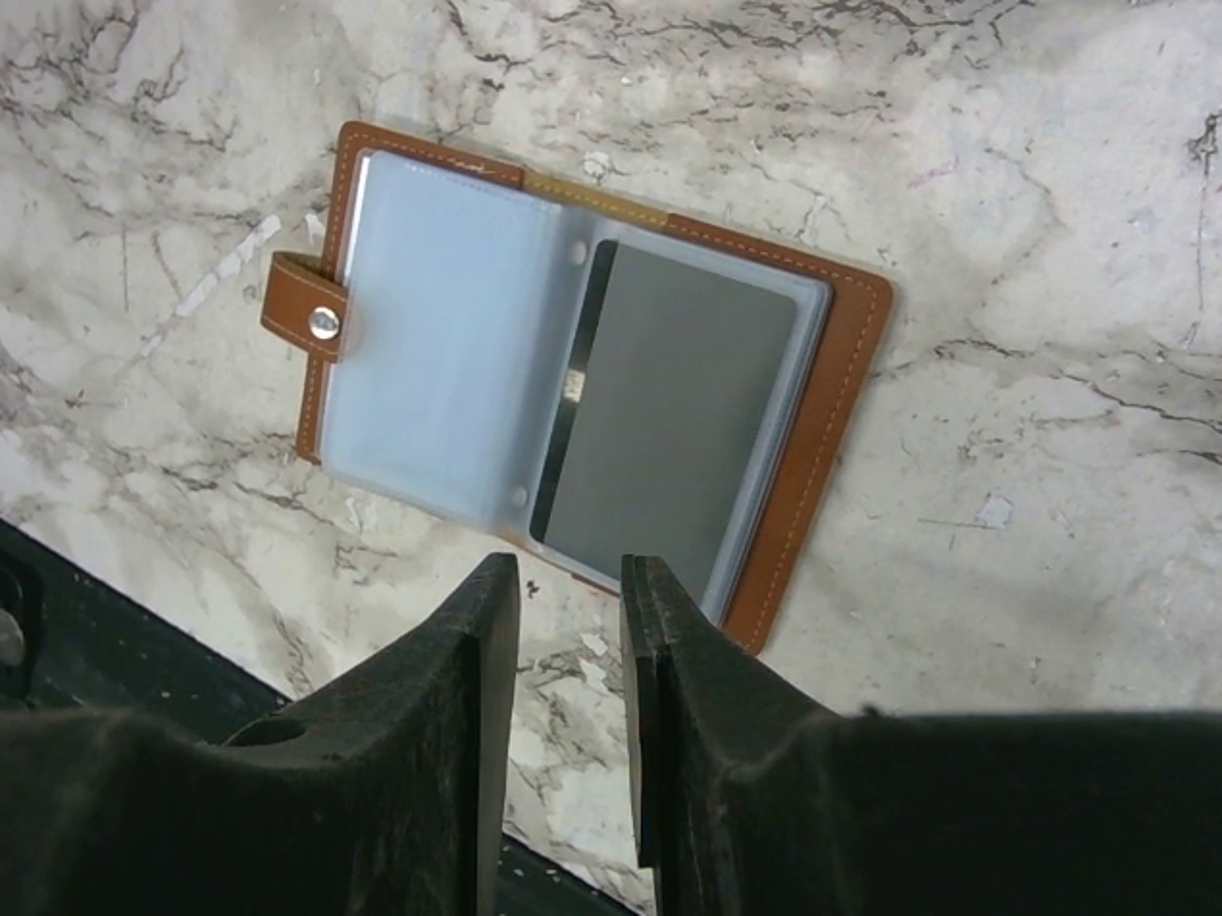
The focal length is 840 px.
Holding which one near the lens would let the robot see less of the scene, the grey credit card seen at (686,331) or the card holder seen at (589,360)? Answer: the card holder
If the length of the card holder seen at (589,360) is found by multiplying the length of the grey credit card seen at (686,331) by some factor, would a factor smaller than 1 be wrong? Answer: yes
